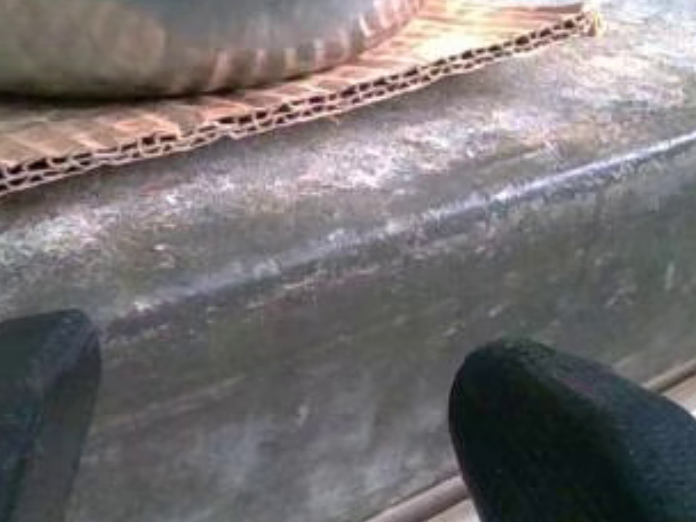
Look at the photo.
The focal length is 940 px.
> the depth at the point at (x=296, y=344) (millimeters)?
158 mm.
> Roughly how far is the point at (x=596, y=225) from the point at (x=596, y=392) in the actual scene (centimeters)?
12.0 cm.
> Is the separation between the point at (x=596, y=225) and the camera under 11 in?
Yes.
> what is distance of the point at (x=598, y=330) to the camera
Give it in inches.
8.8 in.
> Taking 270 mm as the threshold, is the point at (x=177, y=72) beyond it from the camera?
No.
